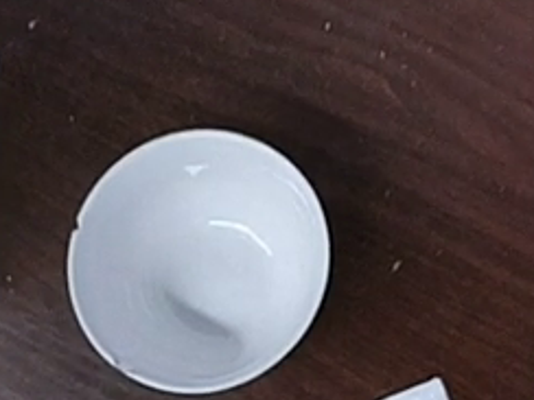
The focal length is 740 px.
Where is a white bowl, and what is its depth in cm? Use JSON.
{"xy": [202, 245], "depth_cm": 36.8}
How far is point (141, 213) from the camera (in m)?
0.35
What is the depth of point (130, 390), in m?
0.38
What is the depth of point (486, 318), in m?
0.36
